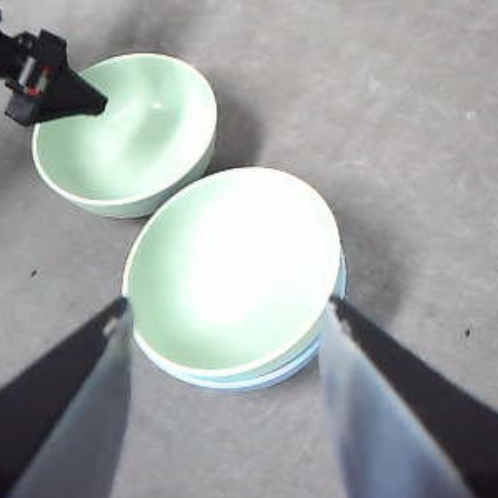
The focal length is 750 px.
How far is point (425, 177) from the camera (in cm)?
52.2
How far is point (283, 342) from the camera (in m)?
0.436
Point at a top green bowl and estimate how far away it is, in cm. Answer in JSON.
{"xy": [119, 164], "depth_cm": 57.4}
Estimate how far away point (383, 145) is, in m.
0.544
